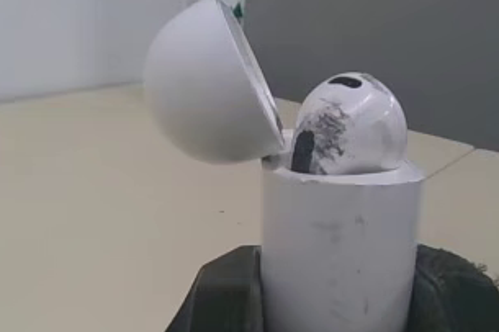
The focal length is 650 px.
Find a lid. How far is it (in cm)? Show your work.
Pixel: (208, 98)
Opposite edges: (172, 20), (238, 160)
Size in the image = sqrt((238 - 172)**2 + (160 - 20)**2) = 155 px
Real size ~ 1.9 cm
Depth = focal length * real size / size in the image = 650 * 1.9 / 155 = 8.0 cm
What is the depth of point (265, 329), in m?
0.085
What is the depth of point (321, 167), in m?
0.076
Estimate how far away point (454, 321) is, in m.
0.072
